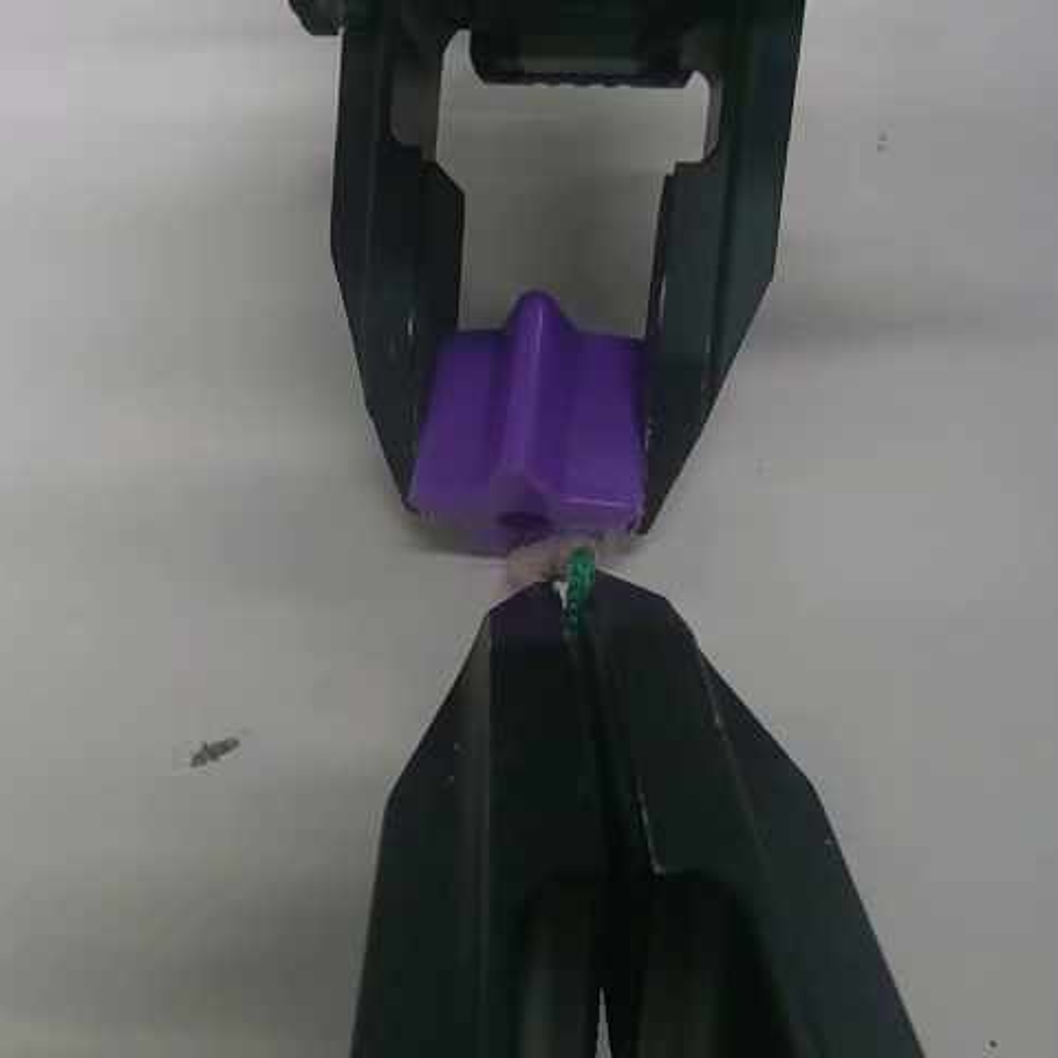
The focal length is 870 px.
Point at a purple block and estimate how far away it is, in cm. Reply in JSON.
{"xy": [530, 457], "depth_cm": 11.9}
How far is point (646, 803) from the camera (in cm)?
6.0
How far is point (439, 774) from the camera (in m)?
0.07
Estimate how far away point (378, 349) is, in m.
0.13
